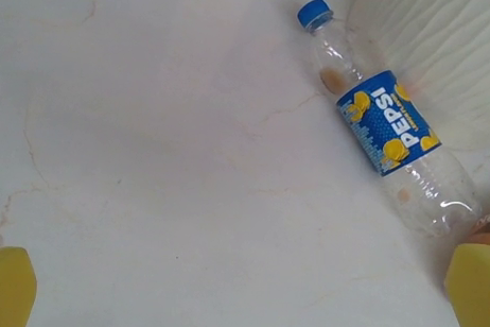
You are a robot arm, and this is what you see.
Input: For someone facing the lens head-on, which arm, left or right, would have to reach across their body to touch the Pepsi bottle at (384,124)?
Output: right
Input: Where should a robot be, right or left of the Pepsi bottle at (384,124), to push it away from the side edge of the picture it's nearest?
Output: right
